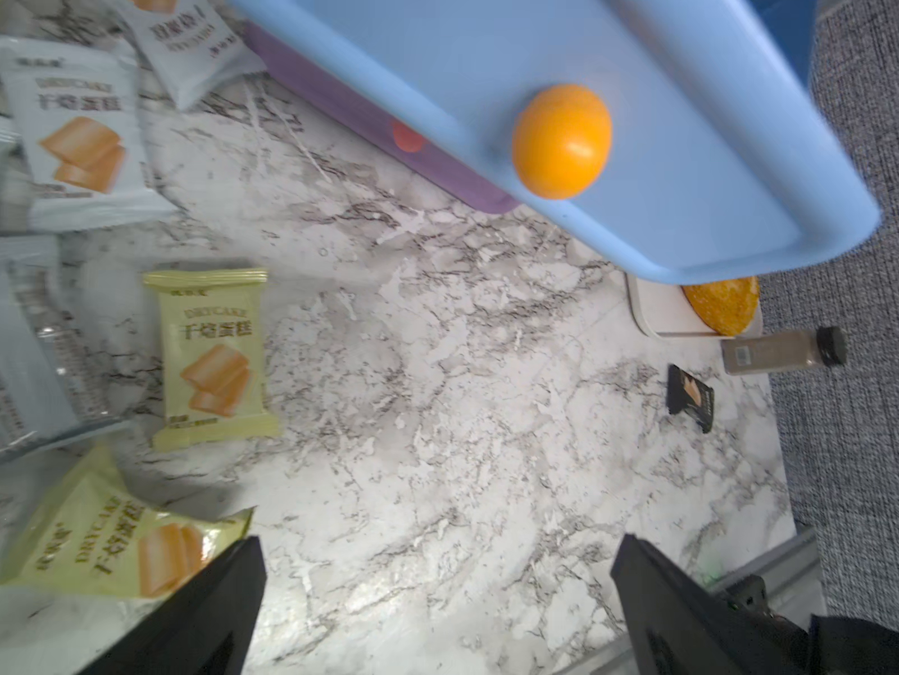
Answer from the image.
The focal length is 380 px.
From the end effector fingertips to the crinkled yellow-green cookie packet at (101, 544) it is 14.5 cm.
For the fingertips to be even with the black packet at (689, 397), the arm must advance 26.5 cm.
The lateral shift required before the jaws line up with the black packet at (689, 397) is 26.7 cm to the right.
